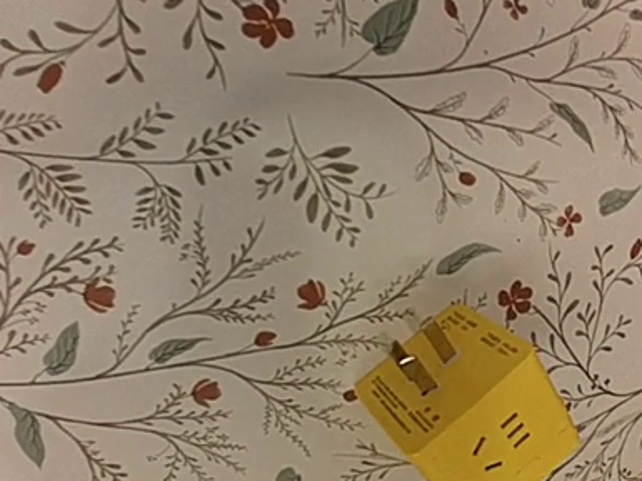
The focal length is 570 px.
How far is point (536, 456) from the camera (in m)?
0.202
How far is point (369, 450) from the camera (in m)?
0.246
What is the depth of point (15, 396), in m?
0.188
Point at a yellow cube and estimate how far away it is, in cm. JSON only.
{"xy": [467, 418], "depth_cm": 18.6}
